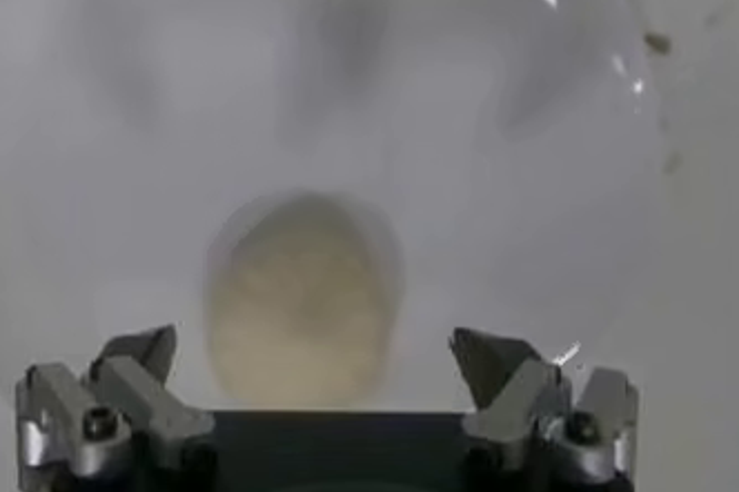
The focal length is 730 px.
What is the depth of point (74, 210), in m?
0.317
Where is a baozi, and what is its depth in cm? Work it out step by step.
Position in the image: (301, 294)
Opposite edges: (210, 302), (395, 302)
Size in pixels = 395 − 210 = 185 px
Real size ≈ 8.2 cm
Depth = focal length × real size ÷ size in pixels = 730 × 8.2 ÷ 185 = 32.4 cm
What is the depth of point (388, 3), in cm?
32.5
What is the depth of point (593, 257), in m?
0.324
